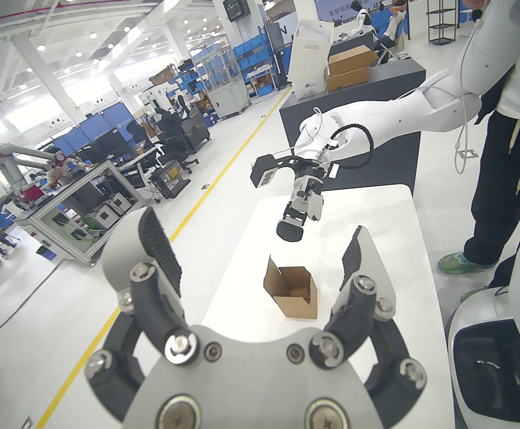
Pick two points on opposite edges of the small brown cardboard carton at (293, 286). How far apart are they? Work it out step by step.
True size ≈ 13.2 cm
Opposite edges: (286, 316), (298, 266)
Apparent size = √((298 − 286)² + (316 − 266)²) = 51 px
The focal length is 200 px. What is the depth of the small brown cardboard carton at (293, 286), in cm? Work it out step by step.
Distance from the camera = focal length × true size / apparent size = 200 × 13.2 / 51 = 51.8 cm
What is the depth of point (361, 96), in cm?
98.6
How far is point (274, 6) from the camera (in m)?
5.962
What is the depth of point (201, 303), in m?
1.462
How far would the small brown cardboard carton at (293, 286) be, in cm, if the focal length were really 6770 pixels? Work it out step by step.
Distance from the camera = focal length × true size / apparent size = 6770 × 13.2 / 51 = 1752.2 cm
